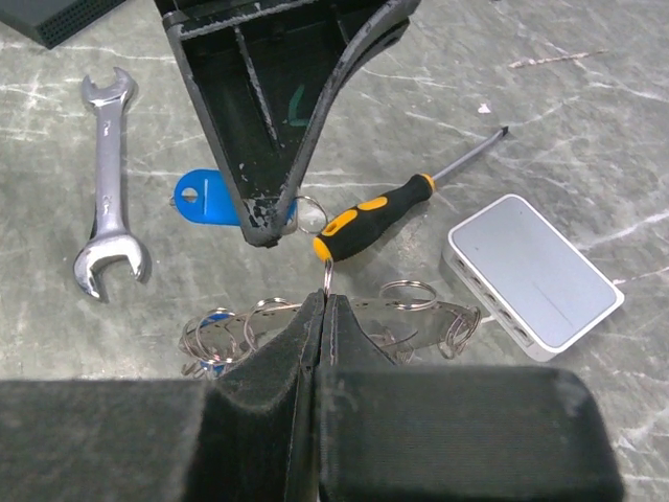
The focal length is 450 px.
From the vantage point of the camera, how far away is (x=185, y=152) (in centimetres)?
37.4

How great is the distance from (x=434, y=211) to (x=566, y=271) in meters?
0.101

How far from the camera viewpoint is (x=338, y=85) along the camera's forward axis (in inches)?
7.14

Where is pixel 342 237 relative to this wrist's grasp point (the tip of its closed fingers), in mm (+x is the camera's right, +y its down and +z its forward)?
(7, -27, 153)

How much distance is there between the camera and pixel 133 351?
11.59 inches

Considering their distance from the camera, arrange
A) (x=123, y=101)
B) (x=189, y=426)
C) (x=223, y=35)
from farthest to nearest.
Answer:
(x=123, y=101) > (x=223, y=35) > (x=189, y=426)

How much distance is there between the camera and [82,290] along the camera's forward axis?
12.40 inches

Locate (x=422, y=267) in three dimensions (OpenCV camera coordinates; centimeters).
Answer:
(6.3, 1.1, 32.1)

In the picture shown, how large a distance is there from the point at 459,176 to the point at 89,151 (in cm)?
30.3

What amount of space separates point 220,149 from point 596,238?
288 mm

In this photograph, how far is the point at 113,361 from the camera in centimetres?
29.2

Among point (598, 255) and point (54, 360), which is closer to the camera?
point (54, 360)

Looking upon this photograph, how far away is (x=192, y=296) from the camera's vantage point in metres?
0.312

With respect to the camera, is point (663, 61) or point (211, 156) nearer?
point (211, 156)

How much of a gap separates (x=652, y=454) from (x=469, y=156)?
9.23 inches

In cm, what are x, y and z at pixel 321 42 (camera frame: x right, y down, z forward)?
(-0.5, -8.3, 17.9)

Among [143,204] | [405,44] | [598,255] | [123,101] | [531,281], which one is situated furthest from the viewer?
[405,44]

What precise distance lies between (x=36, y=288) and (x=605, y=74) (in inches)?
20.01

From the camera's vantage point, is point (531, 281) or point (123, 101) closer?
point (531, 281)

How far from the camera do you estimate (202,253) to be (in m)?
0.328

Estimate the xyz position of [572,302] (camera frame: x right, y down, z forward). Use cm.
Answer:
(15.1, 3.3, 28.3)

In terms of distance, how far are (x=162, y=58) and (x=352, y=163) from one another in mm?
218

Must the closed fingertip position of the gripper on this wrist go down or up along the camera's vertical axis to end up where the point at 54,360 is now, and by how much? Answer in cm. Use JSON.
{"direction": "down", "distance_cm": 5.2}

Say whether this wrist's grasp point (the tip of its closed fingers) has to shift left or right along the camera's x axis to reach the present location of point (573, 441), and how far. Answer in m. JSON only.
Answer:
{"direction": "right", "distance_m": 0.018}

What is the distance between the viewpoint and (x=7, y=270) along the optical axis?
1.063 feet

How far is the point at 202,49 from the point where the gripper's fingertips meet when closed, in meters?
0.104

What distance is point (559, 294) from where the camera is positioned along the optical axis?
0.285 metres
